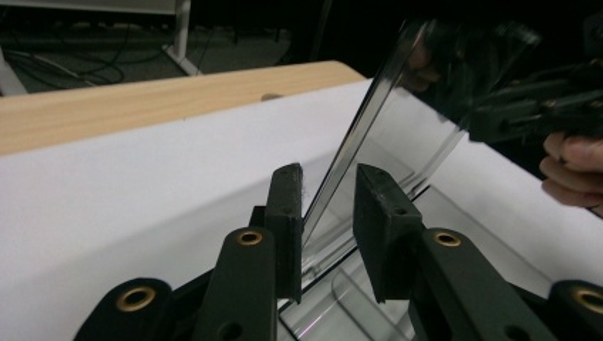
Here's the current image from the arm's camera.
- Find the depth of the spot at pixel (97, 202). I need it in inches. Leave out the unit.
= 7.8
- Depth reading at the spot at pixel (249, 58), in inches? Leave out the unit.
= 80.6
- So how far away from us is the spot at pixel (141, 166) in this picture, in inches? Leave out the unit.
= 9.1
- Work out how far the spot at pixel (285, 31) is from the spot at pixel (292, 131). I need it in inches. Leave out the unit.
= 99.9
- Give me the direct distance from the spot at pixel (249, 58) to the spot at pixel (585, 218). I need it in inches. Leave out the unit.
= 77.3
